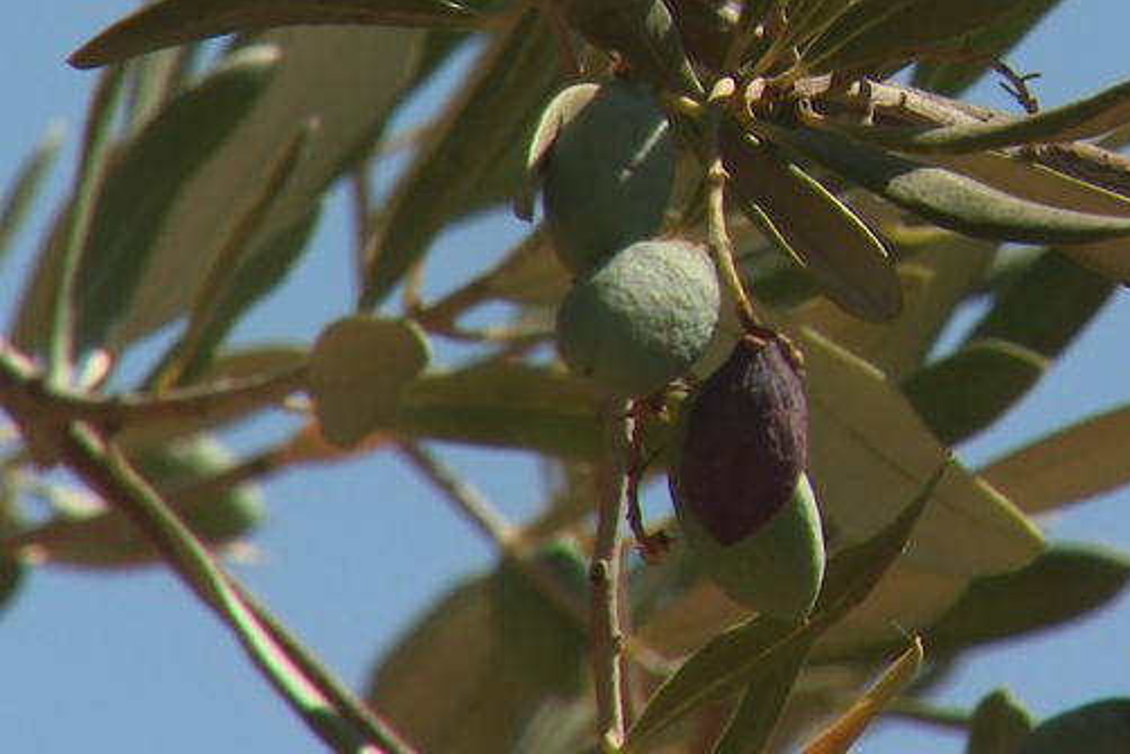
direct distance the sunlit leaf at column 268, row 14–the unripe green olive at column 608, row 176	3 inches.
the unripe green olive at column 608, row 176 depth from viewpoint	18 inches.
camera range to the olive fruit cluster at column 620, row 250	18 inches.
